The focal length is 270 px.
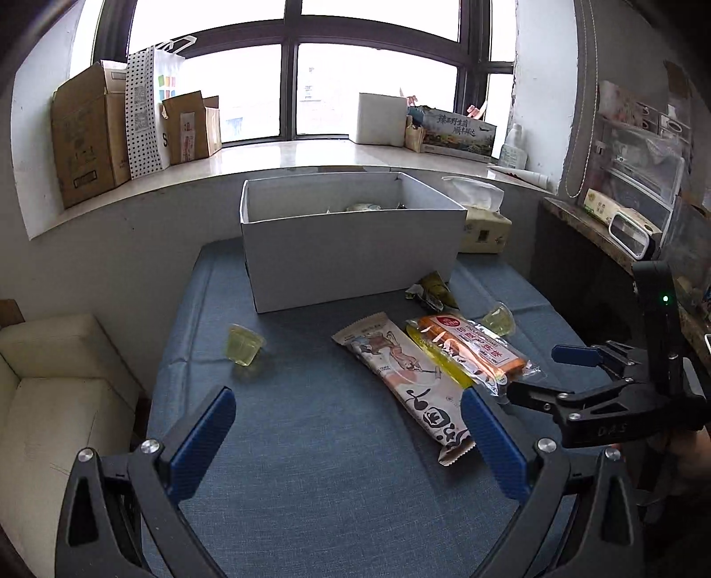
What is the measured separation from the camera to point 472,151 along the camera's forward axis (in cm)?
76.9

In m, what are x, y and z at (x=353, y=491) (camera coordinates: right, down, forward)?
(0.002, 0.143, 0.179)

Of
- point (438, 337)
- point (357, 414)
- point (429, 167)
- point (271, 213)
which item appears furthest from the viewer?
point (429, 167)

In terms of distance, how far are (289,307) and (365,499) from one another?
0.785 feet

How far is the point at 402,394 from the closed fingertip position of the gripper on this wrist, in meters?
0.110

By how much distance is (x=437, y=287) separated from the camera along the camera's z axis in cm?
33.6

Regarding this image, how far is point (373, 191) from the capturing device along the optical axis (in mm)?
481

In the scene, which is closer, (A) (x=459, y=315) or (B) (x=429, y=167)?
(A) (x=459, y=315)

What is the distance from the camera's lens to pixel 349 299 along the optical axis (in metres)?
0.361

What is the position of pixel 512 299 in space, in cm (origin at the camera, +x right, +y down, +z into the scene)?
(25.8, -1.4, 38.3)

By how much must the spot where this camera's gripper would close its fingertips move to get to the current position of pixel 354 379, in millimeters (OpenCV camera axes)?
(4, 36, 134)

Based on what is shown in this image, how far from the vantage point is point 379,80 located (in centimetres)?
78.0

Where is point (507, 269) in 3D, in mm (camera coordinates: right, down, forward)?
(301, -74, 459)

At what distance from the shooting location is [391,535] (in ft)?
0.494

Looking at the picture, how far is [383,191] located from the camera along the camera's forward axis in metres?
0.487

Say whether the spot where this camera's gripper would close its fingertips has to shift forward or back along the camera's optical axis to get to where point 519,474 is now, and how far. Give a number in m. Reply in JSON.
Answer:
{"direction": "back", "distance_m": 0.073}

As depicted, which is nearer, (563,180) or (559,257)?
(563,180)

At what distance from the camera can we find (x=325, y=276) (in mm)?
328

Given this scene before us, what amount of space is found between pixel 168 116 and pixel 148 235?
41.4cm

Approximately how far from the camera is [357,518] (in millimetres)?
162

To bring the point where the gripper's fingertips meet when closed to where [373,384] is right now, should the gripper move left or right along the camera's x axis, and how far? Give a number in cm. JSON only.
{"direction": "right", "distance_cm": 2.2}

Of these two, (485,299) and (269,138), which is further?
(269,138)

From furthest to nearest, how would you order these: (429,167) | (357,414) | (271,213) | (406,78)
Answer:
(406,78) > (429,167) > (271,213) > (357,414)

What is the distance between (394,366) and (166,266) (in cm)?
51.1

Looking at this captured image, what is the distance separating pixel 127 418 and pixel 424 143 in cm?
125.2

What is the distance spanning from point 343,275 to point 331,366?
116mm

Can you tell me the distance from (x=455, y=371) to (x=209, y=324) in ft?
0.940
